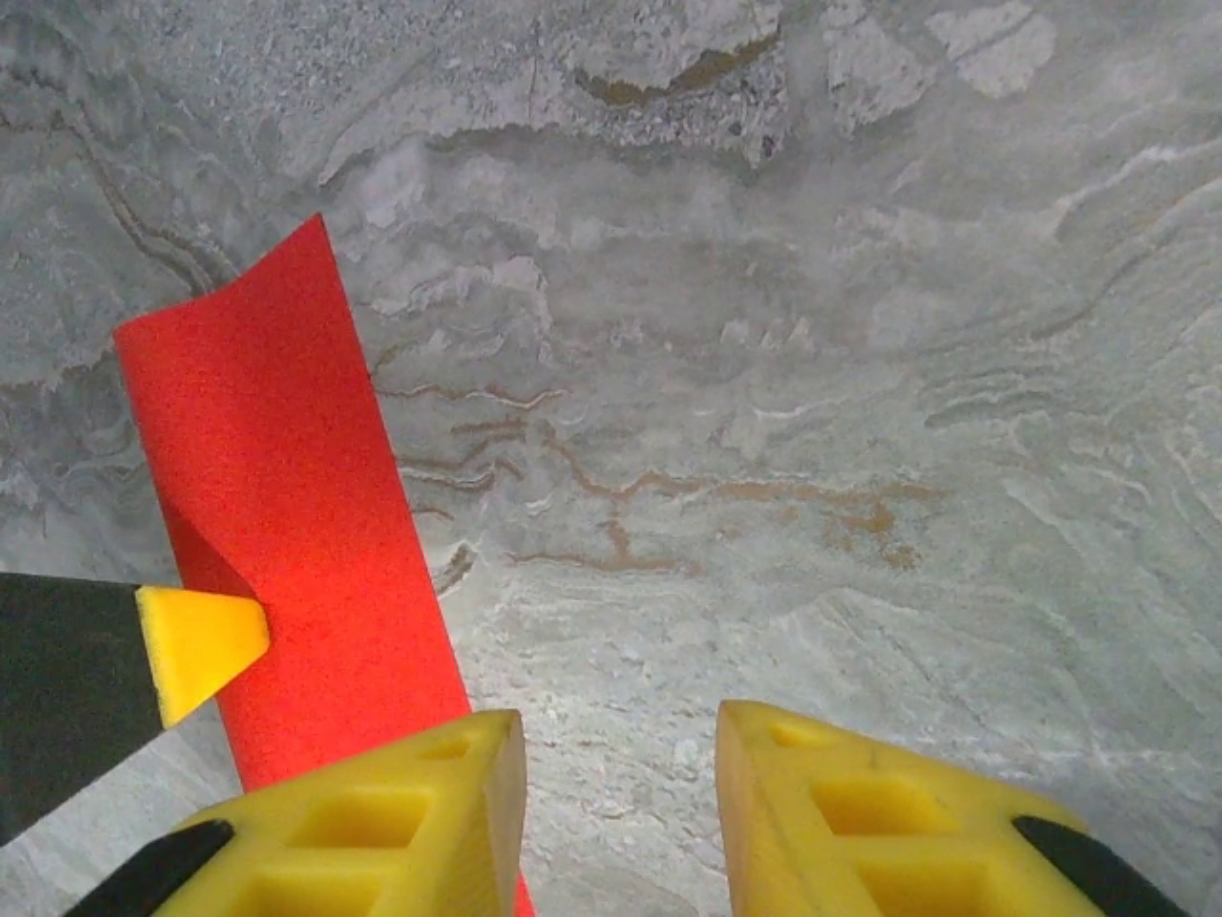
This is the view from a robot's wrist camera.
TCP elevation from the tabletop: 0.050m
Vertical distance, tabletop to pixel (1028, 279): 0.000m
